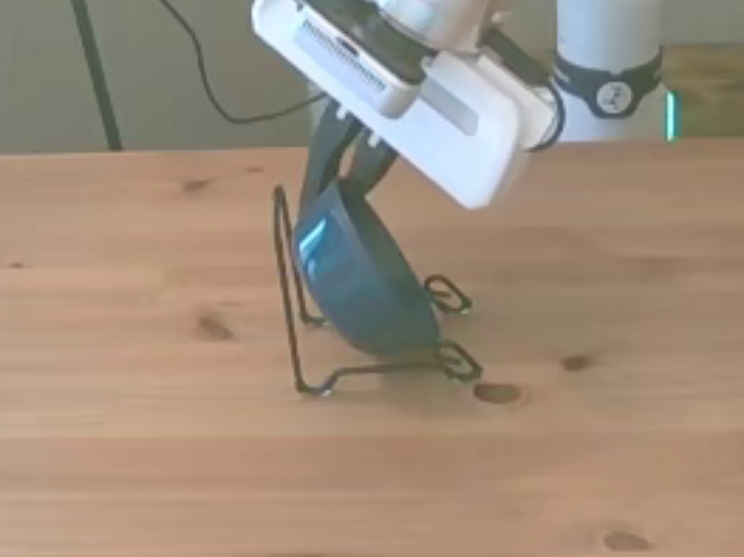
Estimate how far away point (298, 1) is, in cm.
68.3
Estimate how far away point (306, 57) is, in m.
0.690
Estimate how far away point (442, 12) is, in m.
0.614
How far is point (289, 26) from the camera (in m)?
0.691
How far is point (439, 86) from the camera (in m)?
0.650
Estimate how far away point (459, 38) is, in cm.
62.7
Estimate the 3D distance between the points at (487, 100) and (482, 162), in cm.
3.7
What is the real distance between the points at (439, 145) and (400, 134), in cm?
2.8
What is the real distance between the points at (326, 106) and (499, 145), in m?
0.127
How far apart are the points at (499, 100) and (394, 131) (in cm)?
7.5
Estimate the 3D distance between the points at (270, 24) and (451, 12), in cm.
14.1
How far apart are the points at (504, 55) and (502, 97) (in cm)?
2.6
